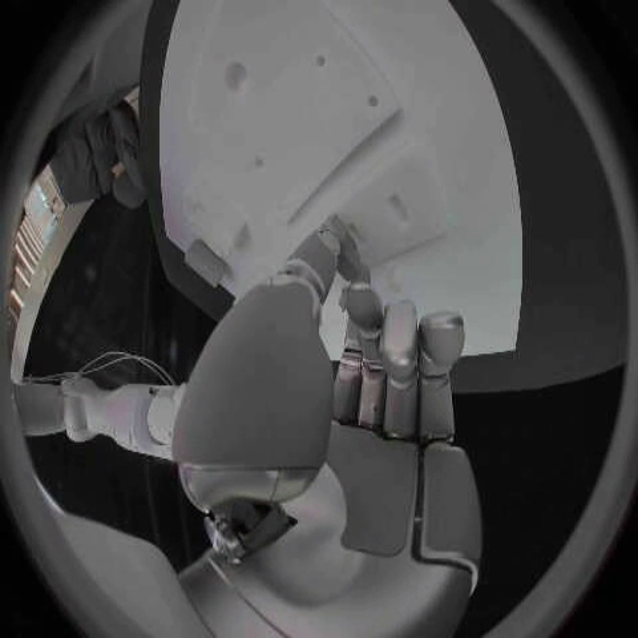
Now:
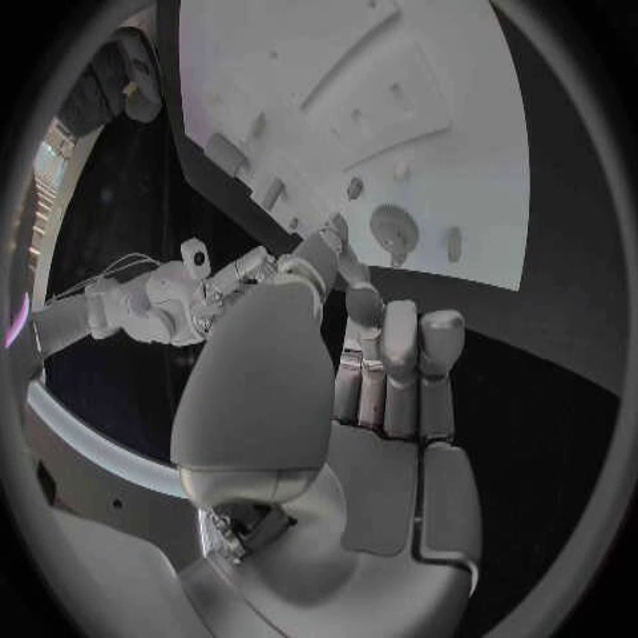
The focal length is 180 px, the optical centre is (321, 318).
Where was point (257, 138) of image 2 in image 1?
[240, 250]
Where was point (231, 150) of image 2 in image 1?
[214, 260]
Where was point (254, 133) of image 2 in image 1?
[237, 245]
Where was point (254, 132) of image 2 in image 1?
[237, 243]
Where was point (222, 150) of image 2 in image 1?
[204, 260]
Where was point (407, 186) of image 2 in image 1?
[401, 292]
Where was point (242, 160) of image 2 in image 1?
[225, 268]
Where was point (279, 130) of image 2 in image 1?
[264, 244]
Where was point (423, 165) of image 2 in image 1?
[418, 270]
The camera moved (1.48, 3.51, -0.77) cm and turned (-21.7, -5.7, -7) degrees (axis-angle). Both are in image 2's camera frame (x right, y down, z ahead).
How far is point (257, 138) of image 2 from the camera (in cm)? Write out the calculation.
In image 1: (240, 250)
Lens distortion: too large to triangulate
Depth by eye ≈ 17.9 cm
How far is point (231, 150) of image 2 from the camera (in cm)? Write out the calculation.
In image 1: (214, 260)
Lens distortion: too large to triangulate
Depth by eye ≈ 20.4 cm
